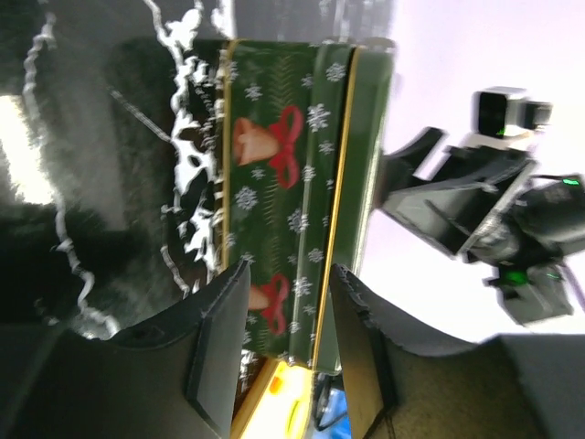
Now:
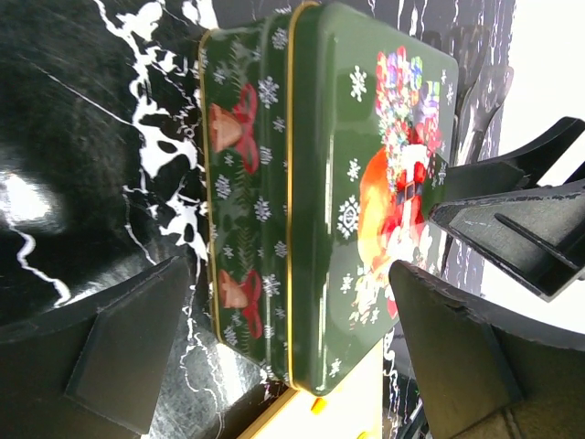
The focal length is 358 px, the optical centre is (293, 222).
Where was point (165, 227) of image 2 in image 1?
[189, 244]
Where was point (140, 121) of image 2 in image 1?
[177, 136]
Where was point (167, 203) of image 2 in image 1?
[191, 219]
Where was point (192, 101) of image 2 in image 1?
[214, 111]
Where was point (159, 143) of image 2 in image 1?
[189, 157]
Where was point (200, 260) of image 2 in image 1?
[210, 271]
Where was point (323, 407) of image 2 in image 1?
[279, 387]
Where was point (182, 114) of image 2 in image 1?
[207, 126]
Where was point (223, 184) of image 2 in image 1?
[248, 195]
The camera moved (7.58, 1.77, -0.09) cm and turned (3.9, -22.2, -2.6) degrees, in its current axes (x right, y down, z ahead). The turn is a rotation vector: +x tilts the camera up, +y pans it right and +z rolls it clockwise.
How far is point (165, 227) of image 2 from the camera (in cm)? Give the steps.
In image 1: (189, 244)
Lens distortion: small
With the camera's turn undone = (189, 244) rotated by (-3.9, 22.2, 2.6) degrees = (329, 266)
Disparity in x = 329 - 165 = 164 px
Pixels from centre = 329 - 293 = 36 px
Depth = (focal length × move right - pixels from centre × move ahead) / disparity = (358 × 7.58 - 36 × (-0.09)) / 164 = (2713.64 - (-3.24)) / 164 = 2716.88 / 164 = 16.6 cm
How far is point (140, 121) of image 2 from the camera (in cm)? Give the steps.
In image 1: (177, 136)
Lens distortion: small
With the camera's turn undone = (177, 136) rotated by (-3.9, 22.2, 2.6) degrees = (323, 163)
Disparity in x = 323 - 140 = 183 px
Pixels from centre = 323 - 293 = 30 px
Depth = (focal length × move right - pixels from centre × move ahead) / disparity = (358 × 7.58 - 30 × (-0.09)) / 183 = (2713.64 - (-2.7)) / 183 = 2716.34 / 183 = 14.8 cm
